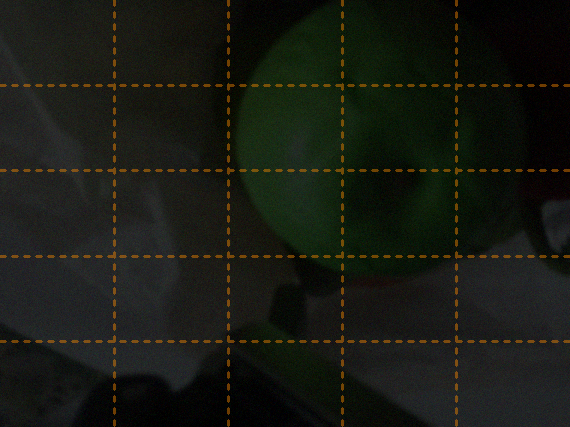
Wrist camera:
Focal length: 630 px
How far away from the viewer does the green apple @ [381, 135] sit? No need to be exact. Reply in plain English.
Estimated at 143 millimetres.
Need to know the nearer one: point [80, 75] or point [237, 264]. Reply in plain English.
Should be point [80, 75].
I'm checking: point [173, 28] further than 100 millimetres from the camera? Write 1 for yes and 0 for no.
1
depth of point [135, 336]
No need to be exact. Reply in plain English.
425 millimetres from the camera.
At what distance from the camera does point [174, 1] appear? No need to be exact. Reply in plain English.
It's 202 millimetres away.
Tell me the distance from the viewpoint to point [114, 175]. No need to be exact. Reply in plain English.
Roughly 215 millimetres.
